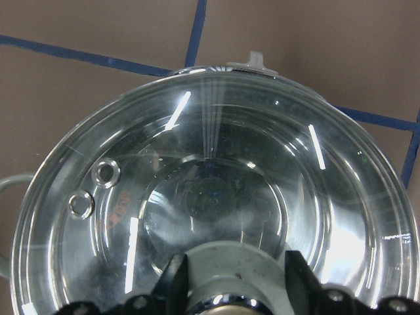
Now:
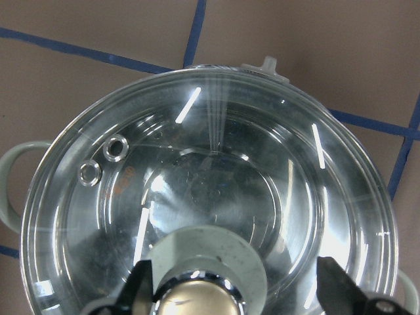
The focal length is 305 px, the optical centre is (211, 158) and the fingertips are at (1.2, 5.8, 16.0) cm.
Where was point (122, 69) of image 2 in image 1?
[122, 72]
